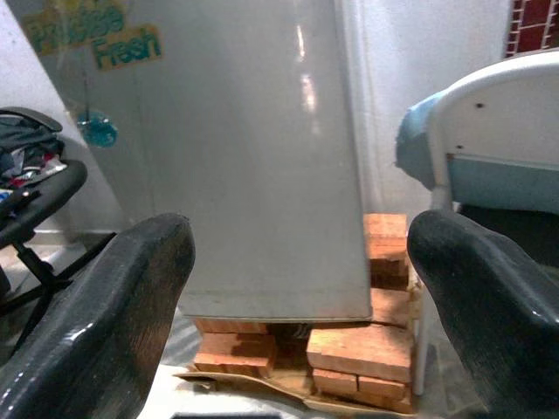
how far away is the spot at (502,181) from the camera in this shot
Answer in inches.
It's 21.5 in away.

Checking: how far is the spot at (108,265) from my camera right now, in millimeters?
66 mm.

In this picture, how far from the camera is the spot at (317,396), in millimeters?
Roughly 836 mm.

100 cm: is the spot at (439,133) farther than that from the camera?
nope

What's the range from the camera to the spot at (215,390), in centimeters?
Roughly 94.0 cm.

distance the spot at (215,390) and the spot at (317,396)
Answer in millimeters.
Around 285 mm, point to point.

